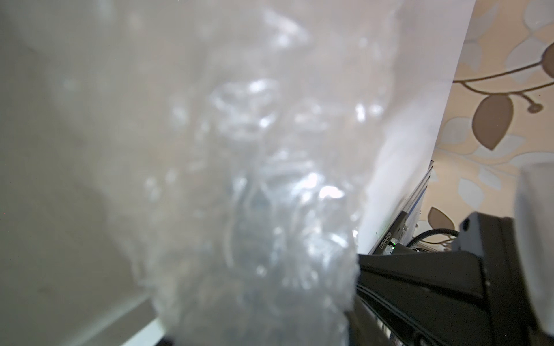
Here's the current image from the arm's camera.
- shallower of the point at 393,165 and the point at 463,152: the point at 393,165
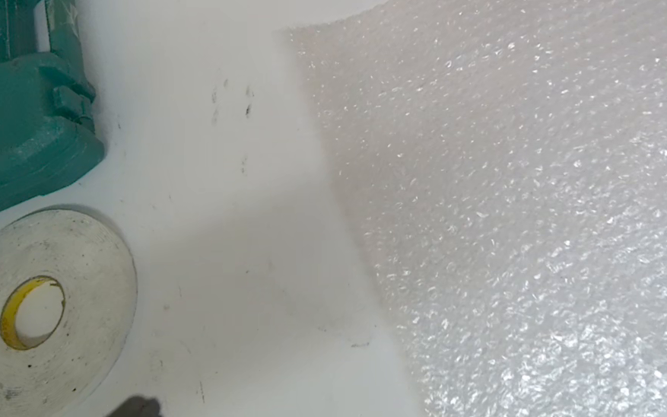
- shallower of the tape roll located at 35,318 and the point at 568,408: the point at 568,408
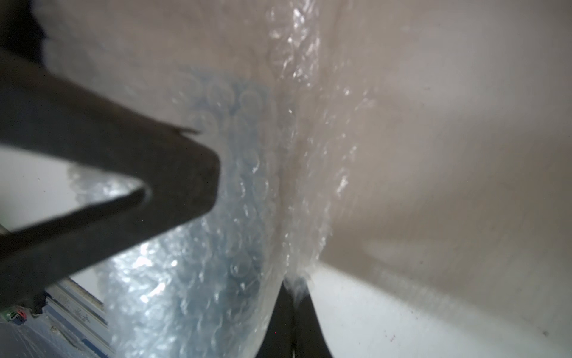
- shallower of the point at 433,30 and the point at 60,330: the point at 433,30
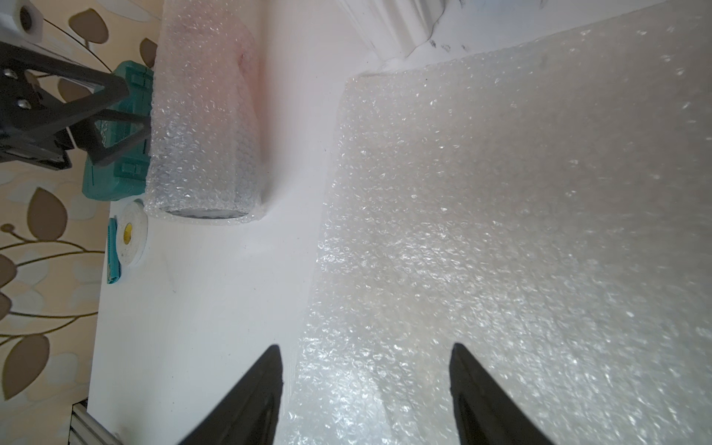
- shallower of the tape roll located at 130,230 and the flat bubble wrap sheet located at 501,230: the flat bubble wrap sheet
